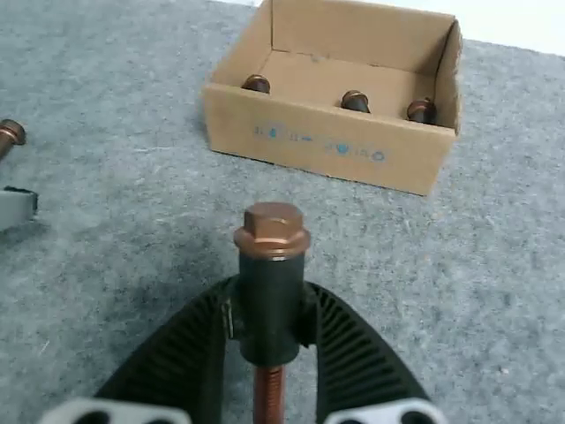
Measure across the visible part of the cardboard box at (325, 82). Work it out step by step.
True size ≈ 15.7 cm
Opposite edges: (221, 61), (458, 109)
Apparent size = √((458 − 221)² + (109 − 61)²) = 242 px
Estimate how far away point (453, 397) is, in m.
0.176
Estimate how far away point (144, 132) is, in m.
0.289
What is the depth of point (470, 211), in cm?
24.8
